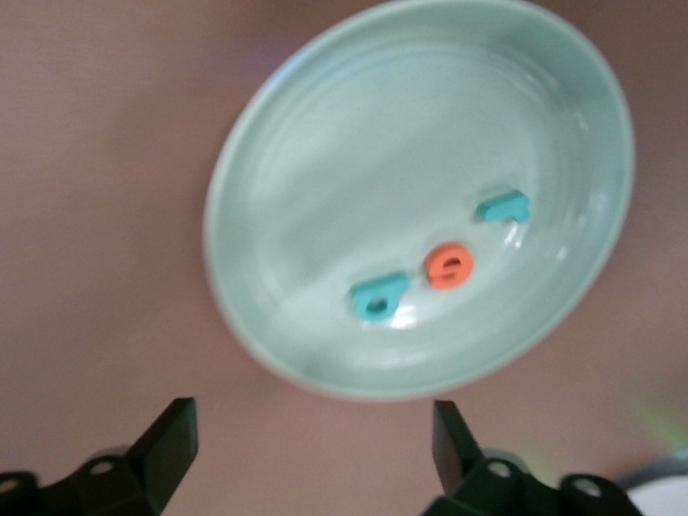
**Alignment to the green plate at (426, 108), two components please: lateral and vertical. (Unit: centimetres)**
4.6 centimeters right; 12.3 centimeters up

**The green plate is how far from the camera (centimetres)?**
18.3 centimeters

